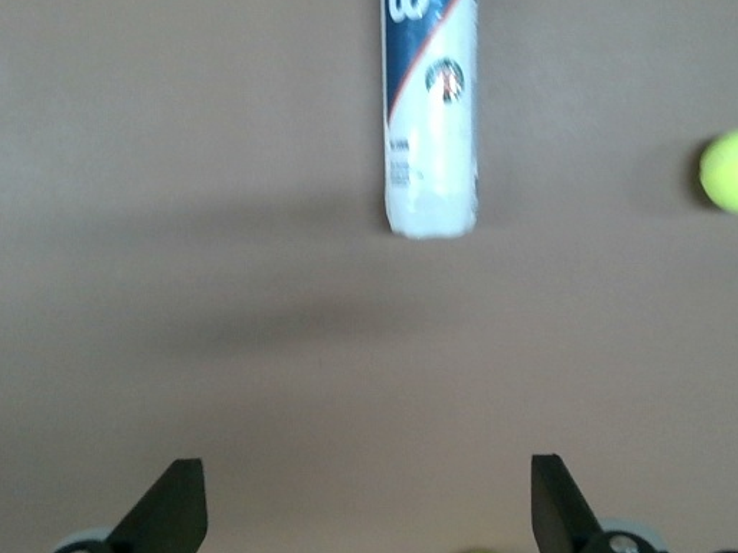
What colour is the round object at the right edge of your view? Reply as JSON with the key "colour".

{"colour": "yellow-green"}

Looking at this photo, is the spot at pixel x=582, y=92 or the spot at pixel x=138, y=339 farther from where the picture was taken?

spot at pixel x=138, y=339

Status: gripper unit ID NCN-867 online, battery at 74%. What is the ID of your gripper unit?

The gripper unit ID is NCN-867.

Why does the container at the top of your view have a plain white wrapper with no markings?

It isn't plain, as its white wrapper has a dark blue area, a red stripe and some printing.

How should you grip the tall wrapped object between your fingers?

Across its narrow width, gently.

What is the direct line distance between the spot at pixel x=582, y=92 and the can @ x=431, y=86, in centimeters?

14.8

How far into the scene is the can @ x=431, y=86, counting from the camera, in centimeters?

38.9

